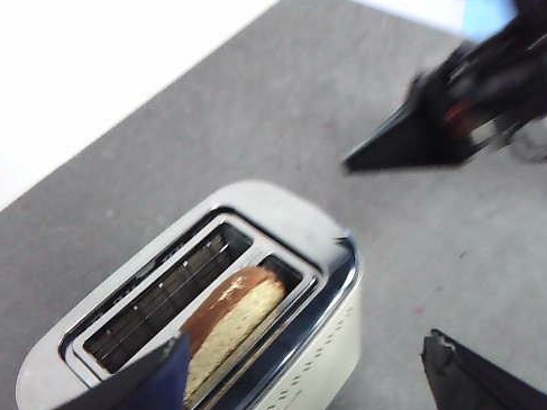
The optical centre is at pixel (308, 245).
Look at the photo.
### what's the x/y/z offset of the bread from the fingertips in cm? camera axes: x right, y up, z backward
(-4.2, -0.9, -20.0)

### Output the position of the toaster minus the position of the fingertips, along camera axes x right, y up, z backward, in cm.
(-3.1, -7.6, -20.4)

